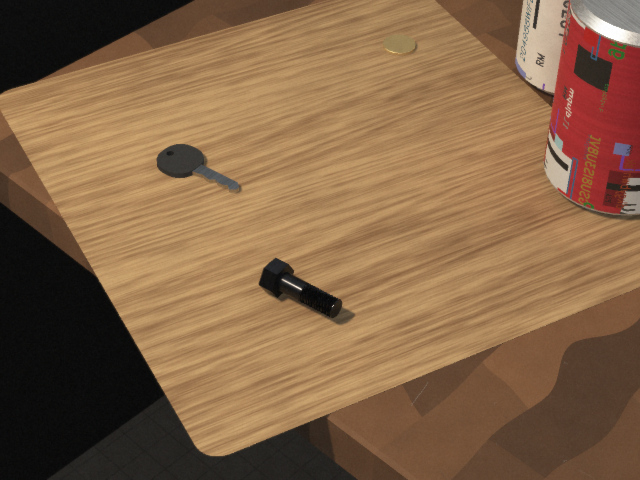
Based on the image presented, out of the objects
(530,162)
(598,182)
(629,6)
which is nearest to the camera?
(629,6)

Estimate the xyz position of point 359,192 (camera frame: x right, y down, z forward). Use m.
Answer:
(0.021, -0.025, 0.684)

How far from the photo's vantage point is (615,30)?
60.3 centimetres

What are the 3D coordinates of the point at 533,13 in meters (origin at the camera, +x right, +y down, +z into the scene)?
(0.118, -0.125, 0.721)

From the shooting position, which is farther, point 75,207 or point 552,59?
point 552,59

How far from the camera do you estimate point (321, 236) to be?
659 millimetres

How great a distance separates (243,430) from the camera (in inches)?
22.32

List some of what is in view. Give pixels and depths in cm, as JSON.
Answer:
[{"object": "bolt", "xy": [297, 288], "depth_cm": 61.5}, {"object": "key", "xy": [191, 165], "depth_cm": 69.5}]

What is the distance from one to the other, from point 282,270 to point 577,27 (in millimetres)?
181

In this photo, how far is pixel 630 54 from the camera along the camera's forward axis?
1.979ft

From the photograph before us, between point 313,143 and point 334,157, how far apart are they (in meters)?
0.02

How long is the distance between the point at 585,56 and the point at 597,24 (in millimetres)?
18

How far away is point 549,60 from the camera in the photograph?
28.68 inches

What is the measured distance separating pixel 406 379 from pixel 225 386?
81 millimetres

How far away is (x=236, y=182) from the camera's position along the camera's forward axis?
0.69m

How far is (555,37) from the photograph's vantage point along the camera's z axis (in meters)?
0.72

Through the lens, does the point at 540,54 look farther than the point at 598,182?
Yes

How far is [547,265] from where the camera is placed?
0.65m
